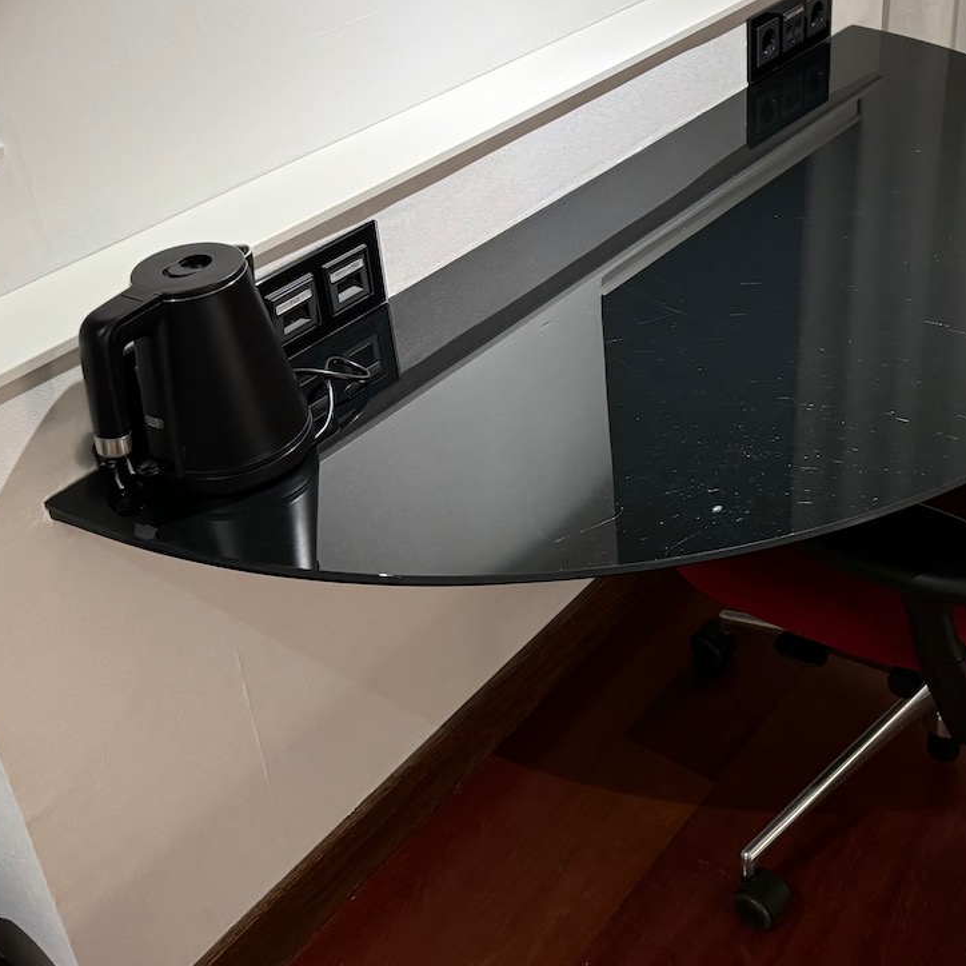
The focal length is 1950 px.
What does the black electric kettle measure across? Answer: roughly 0.22 meters
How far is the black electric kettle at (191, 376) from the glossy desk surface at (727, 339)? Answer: roughly 0.55 meters
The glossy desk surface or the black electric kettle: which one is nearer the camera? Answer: the black electric kettle
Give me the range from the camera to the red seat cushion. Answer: roughly 2.02 meters
